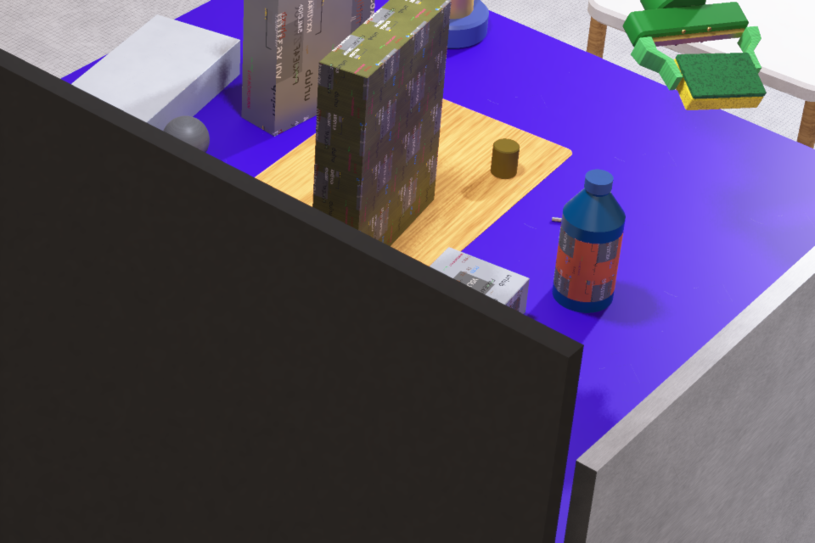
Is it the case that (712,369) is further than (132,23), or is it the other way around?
(132,23)

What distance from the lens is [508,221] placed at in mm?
2387

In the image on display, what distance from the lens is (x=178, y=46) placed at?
2.557 meters

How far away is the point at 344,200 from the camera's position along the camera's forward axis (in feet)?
7.253

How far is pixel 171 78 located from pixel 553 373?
3.684 ft

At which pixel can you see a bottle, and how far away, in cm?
(589, 246), 220.1 cm

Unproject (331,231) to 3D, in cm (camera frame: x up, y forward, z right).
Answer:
(3.1, 157.9, -5.9)

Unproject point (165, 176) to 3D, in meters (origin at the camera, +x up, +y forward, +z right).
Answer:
(0.078, 1.669, -0.197)

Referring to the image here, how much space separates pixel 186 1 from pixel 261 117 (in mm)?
1666

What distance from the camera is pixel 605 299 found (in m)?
2.254

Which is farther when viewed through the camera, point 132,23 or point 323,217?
point 132,23

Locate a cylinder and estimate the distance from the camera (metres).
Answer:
(504,159), 2.436 metres

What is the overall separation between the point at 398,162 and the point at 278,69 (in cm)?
25.9

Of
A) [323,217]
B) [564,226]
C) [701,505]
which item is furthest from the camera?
[564,226]

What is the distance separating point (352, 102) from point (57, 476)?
0.493 m

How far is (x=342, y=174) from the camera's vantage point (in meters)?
2.193

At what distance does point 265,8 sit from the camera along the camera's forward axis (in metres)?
2.410

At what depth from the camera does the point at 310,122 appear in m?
2.531

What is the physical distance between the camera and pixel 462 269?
222.5cm
